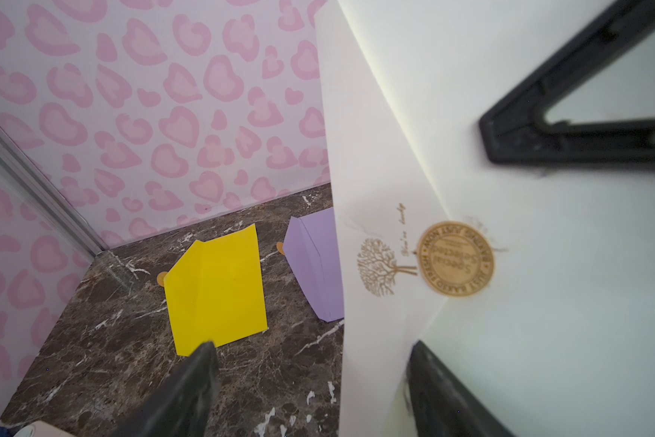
Operator: If the robot must leave behind whichever item appears nearer the bottom of the photo, which of the white envelope at (558, 345) or the round gold seal does it take?
Robot: The round gold seal.
Operator: If someone named the wrong side of the purple envelope at (310, 238) for the round gold seal from the camera's view, which side would a correction say: left or right?
Robot: Right.
Operator: If you widened the canvas to add room next to the round gold seal on the side away from the purple envelope at (310, 238), which edge would you extend, left or right?
Robot: Right.
Operator: Suppose the lens is sharp at the distance of the round gold seal. Is the purple envelope at (310, 238) blurry from being behind the focus or in front of the focus?
Robot: Behind the focus.
Operator: To push the white envelope at (558, 345) off the nearer of the photo's left and right edges, which side of it do I poke, right or left?
Robot: Left.
